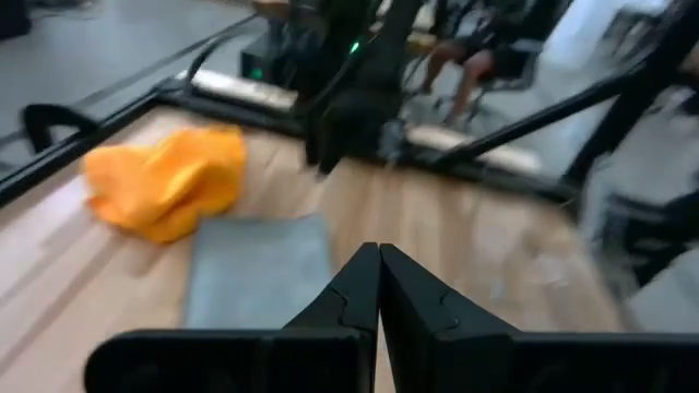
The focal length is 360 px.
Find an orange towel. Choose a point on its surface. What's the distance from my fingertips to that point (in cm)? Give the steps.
Where the fingertips would meet: pixel (384, 261), depth ≈ 11.0 cm
Orange towel: pixel (168, 183), depth ≈ 38.3 cm
Ahead = object depth - fingertip depth = 38.3 - 11.0 = 27.3 cm
Right of the fingertips ≈ -20.9 cm
Down from the fingertips ≈ -3.6 cm
Total distance = sqrt(ahead^2 + right^2 + down^2) = sqrt(27.3^2 + (-20.9)^2 + (-3.6)^2) = 34.6 cm
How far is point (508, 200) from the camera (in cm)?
58.5
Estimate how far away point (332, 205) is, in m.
0.490
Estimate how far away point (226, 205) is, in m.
0.420
